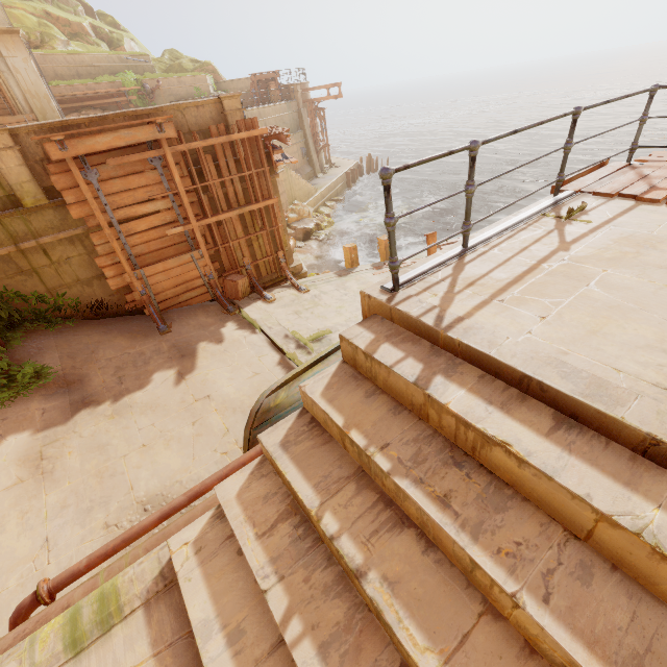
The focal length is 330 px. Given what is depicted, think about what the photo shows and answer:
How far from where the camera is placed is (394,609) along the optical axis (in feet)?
5.72

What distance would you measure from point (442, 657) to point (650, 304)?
2587 mm

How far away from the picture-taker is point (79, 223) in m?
8.13

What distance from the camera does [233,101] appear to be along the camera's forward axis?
29.6 feet

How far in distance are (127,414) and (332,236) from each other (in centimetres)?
1818

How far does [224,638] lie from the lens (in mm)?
2104

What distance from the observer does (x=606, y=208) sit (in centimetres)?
388

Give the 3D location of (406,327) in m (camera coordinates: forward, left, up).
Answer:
(2.75, -0.61, 0.05)

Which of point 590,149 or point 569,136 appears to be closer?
point 569,136

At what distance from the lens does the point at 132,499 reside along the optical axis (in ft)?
16.8

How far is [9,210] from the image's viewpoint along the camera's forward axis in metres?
7.38

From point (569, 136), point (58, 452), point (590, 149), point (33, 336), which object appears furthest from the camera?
point (590, 149)

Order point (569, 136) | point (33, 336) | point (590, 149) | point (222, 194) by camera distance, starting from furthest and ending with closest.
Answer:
1. point (590, 149)
2. point (222, 194)
3. point (33, 336)
4. point (569, 136)

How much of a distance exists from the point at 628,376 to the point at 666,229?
8.04 feet

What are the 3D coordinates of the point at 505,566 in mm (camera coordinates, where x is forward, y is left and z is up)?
(1618, -837, -1130)

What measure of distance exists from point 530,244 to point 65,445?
7802 millimetres

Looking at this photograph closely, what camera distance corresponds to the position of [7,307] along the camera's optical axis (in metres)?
7.87

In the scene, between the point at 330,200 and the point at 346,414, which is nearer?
the point at 346,414

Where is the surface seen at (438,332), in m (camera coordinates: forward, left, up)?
(2.47, -0.78, 0.00)

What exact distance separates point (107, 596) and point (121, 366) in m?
6.19

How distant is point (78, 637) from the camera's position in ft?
7.73

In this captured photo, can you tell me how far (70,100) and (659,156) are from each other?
27404mm

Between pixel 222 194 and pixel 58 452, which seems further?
pixel 222 194
